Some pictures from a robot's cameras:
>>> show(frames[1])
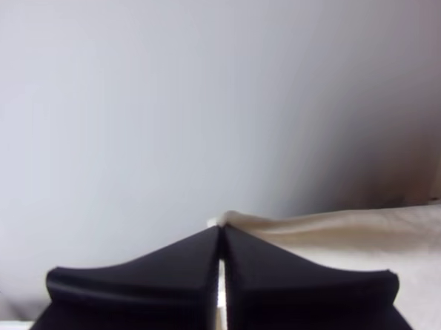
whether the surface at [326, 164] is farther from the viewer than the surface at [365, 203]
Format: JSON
{"estimate": false}
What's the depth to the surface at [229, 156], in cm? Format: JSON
{"estimate_cm": 55.5}
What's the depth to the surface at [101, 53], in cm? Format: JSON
{"estimate_cm": 40.9}
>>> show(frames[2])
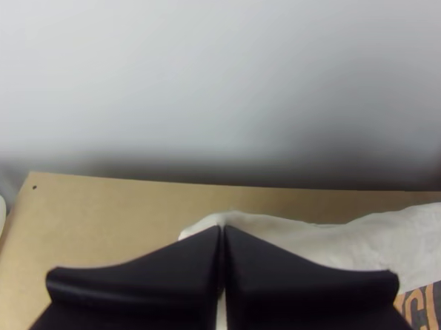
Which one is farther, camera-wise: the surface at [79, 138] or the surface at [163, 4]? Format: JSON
{"estimate": "surface at [79, 138]"}
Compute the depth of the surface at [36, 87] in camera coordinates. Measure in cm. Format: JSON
{"estimate_cm": 32.2}
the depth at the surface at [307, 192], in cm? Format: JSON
{"estimate_cm": 30.8}
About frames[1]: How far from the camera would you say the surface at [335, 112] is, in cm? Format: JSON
{"estimate_cm": 57.8}
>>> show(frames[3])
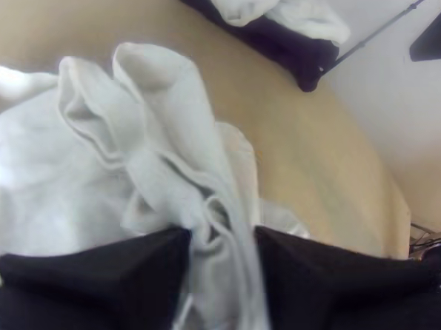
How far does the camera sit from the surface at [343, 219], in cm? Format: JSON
{"estimate_cm": 31.0}
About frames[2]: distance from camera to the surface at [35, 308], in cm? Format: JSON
{"estimate_cm": 16.7}
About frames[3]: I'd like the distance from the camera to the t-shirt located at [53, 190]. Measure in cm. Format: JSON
{"estimate_cm": 13.8}
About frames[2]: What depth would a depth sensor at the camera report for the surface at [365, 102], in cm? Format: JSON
{"estimate_cm": 34.4}
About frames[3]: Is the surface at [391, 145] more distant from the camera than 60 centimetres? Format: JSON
{"estimate": true}
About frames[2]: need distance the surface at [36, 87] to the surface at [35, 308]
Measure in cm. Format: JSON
{"estimate_cm": 32.8}
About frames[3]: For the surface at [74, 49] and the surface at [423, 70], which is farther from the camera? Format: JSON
{"estimate": "surface at [423, 70]"}
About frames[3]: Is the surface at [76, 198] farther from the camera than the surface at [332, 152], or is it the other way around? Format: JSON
{"estimate": "surface at [332, 152]"}
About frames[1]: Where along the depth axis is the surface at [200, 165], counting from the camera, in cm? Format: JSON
{"estimate_cm": 54.6}
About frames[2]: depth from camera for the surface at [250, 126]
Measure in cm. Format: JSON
{"estimate_cm": 37.7}
